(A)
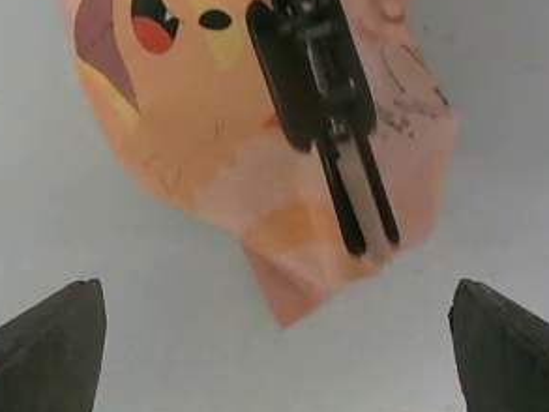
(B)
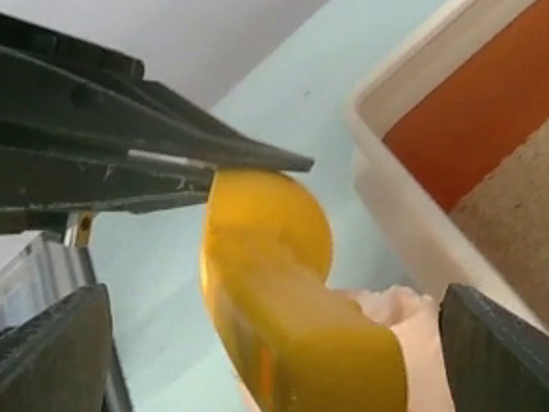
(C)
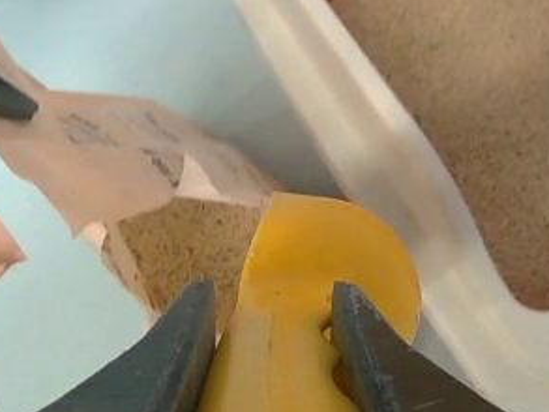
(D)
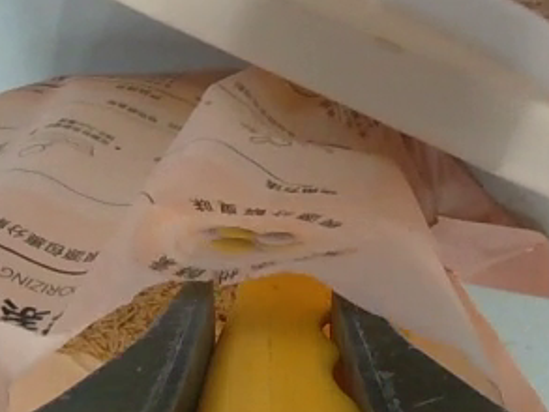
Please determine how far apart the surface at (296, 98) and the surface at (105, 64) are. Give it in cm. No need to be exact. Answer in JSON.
{"result_cm": 16}
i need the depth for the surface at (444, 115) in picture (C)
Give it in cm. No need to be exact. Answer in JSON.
{"result_cm": 52}
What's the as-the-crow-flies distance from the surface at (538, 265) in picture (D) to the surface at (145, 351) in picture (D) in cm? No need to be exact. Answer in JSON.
{"result_cm": 23}
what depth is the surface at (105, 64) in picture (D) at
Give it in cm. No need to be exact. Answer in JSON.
{"result_cm": 36}
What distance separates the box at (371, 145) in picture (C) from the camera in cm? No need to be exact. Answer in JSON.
{"result_cm": 41}
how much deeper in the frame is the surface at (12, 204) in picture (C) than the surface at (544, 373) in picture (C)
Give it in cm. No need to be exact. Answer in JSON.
{"result_cm": 25}
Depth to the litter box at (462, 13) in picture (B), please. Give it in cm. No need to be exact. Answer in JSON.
{"result_cm": 50}
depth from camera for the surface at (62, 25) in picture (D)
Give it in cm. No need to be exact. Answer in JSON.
{"result_cm": 37}
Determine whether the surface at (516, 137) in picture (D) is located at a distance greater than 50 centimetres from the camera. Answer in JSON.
{"result": false}
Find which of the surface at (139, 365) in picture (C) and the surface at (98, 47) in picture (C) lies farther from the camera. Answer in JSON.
{"result": "surface at (98, 47) in picture (C)"}
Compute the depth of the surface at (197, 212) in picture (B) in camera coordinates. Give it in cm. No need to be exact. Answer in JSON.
{"result_cm": 82}
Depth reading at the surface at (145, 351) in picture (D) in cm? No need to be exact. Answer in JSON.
{"result_cm": 11}
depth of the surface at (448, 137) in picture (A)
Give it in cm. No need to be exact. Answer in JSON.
{"result_cm": 24}
